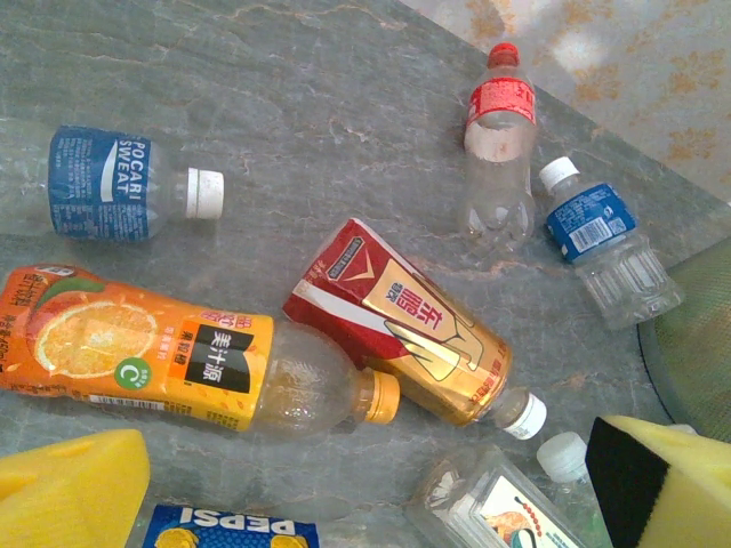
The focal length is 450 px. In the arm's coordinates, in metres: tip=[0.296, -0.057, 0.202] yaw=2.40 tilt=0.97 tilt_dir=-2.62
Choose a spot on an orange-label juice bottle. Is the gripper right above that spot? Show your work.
Orange-label juice bottle: at (85, 337)
Where the gripper would land: (234, 475)
Offset right in the image: about -0.081 m
Offset up in the image: about 0.055 m
Image right, in the arm's axes = (cos(yaw), sin(yaw)) = (cos(2.40), sin(2.40)) = (-0.737, 0.675)
Image up, in the arm's axes = (-sin(yaw), cos(yaw)) = (-0.675, -0.737)
Move = offset right * image right + offset up * image up = -0.081 * (-0.737, 0.675) + 0.055 * (-0.675, -0.737) = (0.023, -0.095) m
Goal = tip + move = (0.296, -0.057) + (0.023, -0.095) = (0.319, -0.152) m
Distance to move = sqrt(0.023^2 + (-0.095)^2) = 0.098 m
Lined up (within 0.02 m)? 0.098 >= 0.02, so no
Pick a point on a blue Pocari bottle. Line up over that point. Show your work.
Blue Pocari bottle: at (82, 183)
Where the gripper would land: (234, 475)
Offset right in the image: about -0.102 m
Offset up in the image: about 0.136 m
Image right, in the arm's axes = (cos(yaw), sin(yaw)) = (cos(2.40), sin(2.40)) = (-0.737, 0.675)
Image up, in the arm's axes = (-sin(yaw), cos(yaw)) = (-0.675, -0.737)
Move = offset right * image right + offset up * image up = -0.102 * (-0.737, 0.675) + 0.136 * (-0.675, -0.737) = (-0.017, -0.169) m
Goal = tip + move = (0.296, -0.057) + (-0.017, -0.169) = (0.279, -0.226) m
Distance to move = sqrt((-0.017)^2 + (-0.169)^2) = 0.170 m
Already lined up (within 0.02 m)? 0.170 >= 0.02, so no
